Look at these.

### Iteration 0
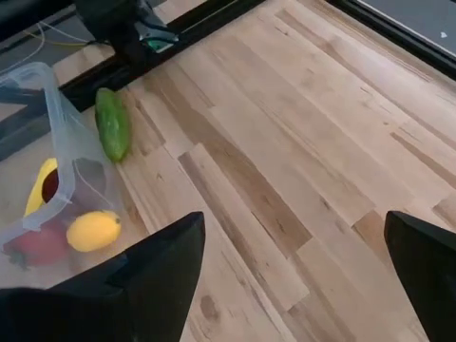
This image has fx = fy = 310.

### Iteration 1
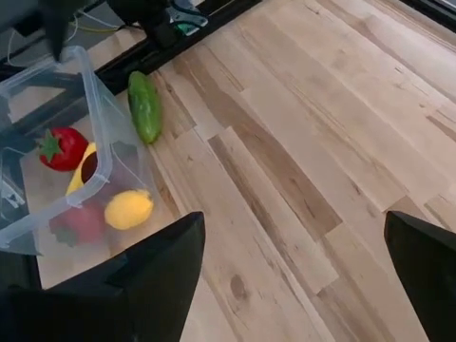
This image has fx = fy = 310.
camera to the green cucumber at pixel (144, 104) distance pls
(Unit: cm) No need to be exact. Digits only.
50
